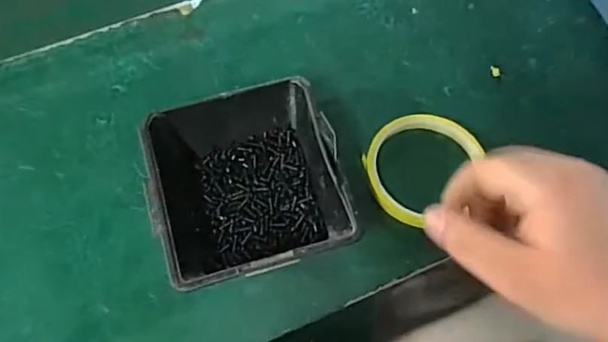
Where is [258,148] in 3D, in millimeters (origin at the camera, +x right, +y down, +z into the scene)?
(-34, -17, 377)

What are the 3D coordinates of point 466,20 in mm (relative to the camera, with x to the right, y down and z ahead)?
(143, -132, 441)

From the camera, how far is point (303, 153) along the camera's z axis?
1.229 ft

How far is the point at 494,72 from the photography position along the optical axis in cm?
42.2

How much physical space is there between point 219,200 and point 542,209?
212mm

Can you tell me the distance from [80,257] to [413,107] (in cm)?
27.8

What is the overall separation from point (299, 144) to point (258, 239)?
78 millimetres

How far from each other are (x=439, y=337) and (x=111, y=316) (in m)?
0.302

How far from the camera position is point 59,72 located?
40.5 centimetres

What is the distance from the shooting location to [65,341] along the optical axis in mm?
340

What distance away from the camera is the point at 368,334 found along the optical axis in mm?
585

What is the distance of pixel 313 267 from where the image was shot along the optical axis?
0.359 meters

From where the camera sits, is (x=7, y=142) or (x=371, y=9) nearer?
(x=7, y=142)

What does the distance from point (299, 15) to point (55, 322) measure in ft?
0.994

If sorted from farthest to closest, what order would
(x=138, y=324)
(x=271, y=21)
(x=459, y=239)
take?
(x=271, y=21) → (x=138, y=324) → (x=459, y=239)

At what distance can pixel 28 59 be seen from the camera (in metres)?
0.410

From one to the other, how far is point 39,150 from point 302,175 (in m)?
0.204

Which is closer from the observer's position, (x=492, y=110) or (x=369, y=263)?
(x=369, y=263)

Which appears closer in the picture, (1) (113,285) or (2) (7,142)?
(1) (113,285)

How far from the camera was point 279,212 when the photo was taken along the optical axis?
360 millimetres

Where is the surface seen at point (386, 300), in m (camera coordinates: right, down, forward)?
(0.096, 0.150, 0.583)

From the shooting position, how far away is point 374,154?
38.1 centimetres

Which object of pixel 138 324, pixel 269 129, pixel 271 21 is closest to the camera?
pixel 138 324
